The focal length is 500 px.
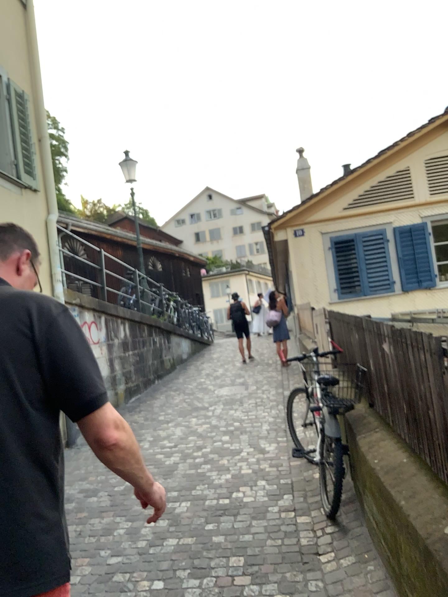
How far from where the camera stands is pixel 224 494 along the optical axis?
3906 millimetres

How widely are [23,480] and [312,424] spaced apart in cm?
361

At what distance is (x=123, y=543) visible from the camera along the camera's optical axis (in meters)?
3.27

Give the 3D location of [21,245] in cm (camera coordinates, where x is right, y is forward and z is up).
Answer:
(-54, 133, 14)

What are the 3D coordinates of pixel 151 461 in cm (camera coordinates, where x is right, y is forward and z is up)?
(-70, 484, -159)

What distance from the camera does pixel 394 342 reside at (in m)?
2.36

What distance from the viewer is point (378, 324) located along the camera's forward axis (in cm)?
271

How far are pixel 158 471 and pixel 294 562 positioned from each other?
2031 millimetres

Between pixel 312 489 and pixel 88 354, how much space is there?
3.11 meters

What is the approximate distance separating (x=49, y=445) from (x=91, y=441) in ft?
0.32

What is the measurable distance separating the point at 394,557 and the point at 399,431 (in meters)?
0.56

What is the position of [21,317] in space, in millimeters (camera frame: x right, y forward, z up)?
(-439, 1084, -44)

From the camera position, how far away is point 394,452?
258cm

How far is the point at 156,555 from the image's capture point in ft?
10.1

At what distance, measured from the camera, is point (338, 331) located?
415 cm

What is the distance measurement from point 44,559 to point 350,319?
121 inches

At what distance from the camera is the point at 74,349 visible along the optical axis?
110cm

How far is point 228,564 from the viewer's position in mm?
2873
